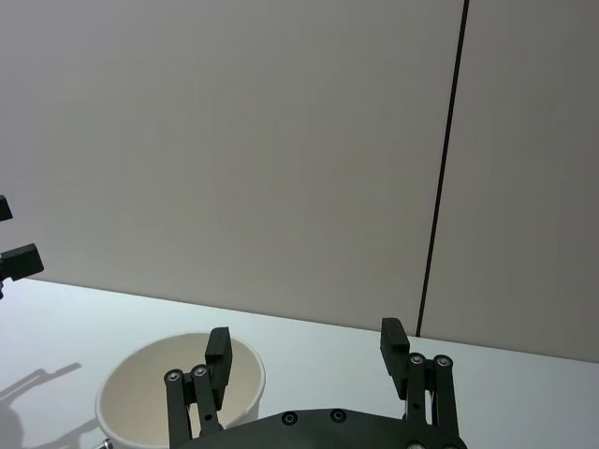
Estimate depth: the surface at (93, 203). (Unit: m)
Roughly 0.470 m
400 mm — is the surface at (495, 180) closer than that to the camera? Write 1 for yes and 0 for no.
1
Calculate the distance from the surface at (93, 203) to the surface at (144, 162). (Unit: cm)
Roughly 10.3 cm
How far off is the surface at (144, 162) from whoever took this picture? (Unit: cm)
Roughly 43.0 cm
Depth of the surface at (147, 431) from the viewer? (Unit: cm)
Roughly 21.4 cm
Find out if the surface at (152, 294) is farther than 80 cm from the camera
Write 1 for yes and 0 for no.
0
